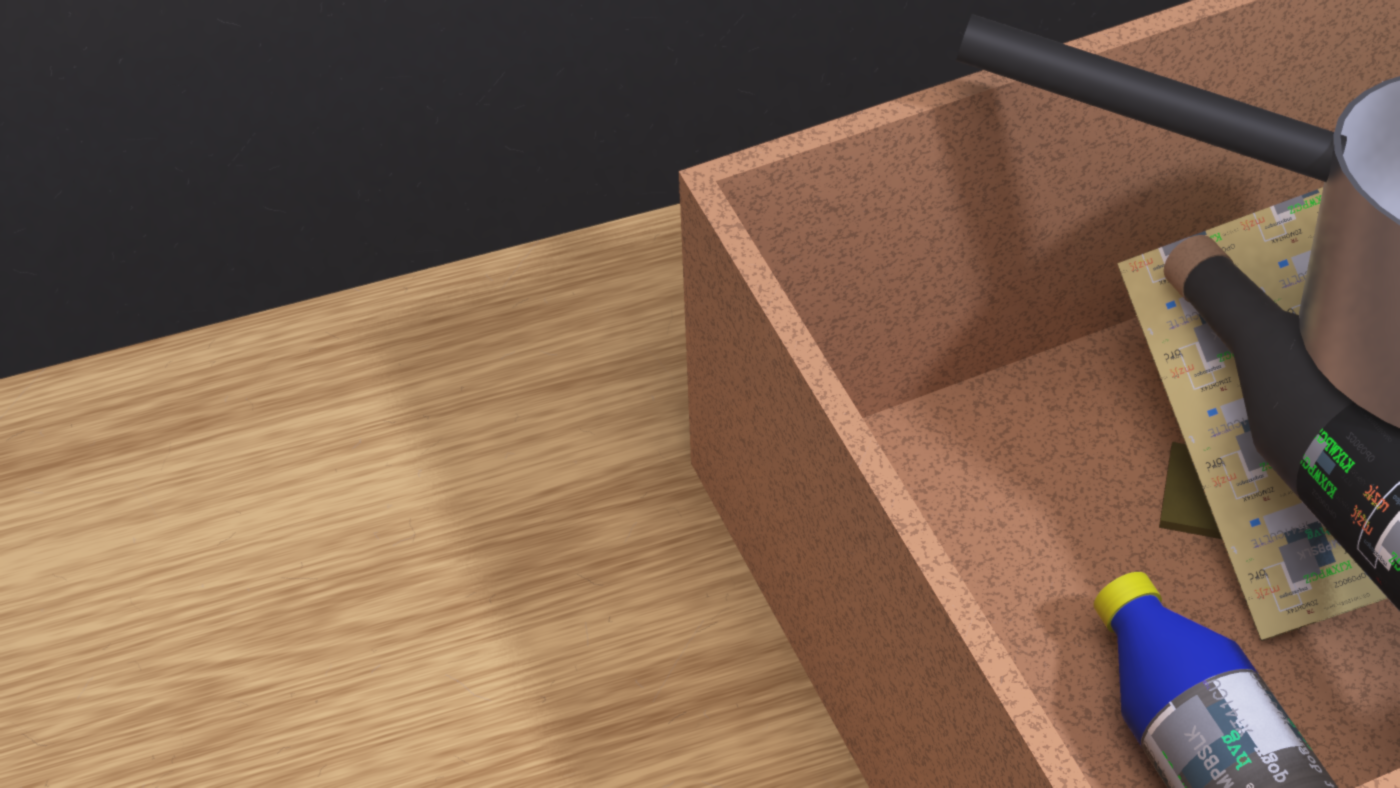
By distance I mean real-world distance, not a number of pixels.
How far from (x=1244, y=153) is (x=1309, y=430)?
0.127m

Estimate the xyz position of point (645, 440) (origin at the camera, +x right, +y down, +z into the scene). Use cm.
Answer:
(-2.9, 2.5, 120.3)

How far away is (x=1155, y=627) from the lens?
3.471ft

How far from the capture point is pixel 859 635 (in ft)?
3.274

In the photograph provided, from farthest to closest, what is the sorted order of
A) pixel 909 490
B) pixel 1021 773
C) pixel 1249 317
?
1. pixel 909 490
2. pixel 1249 317
3. pixel 1021 773

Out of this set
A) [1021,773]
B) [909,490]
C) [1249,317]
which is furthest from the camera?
[909,490]

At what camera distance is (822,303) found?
111.6cm

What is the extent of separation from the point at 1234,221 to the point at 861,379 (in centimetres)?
20.5

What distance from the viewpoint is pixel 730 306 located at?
1.015 metres

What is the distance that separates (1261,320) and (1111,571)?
0.154 m

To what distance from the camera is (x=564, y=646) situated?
1.124 m

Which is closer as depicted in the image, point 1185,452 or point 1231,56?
point 1231,56

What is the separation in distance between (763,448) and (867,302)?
125mm

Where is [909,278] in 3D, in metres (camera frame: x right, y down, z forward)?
(0.105, -0.058, 1.131)

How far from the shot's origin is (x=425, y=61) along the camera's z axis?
4.650ft

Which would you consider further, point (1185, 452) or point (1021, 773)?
point (1185, 452)

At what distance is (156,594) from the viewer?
3.768ft

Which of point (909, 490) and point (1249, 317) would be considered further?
point (909, 490)

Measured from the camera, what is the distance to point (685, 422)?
1210 mm

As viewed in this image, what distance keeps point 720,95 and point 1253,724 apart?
66.3cm

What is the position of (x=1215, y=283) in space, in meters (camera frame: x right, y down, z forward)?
(0.250, -0.054, 1.100)

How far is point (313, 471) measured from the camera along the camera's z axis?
1.195 m

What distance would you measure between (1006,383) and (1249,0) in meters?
0.247
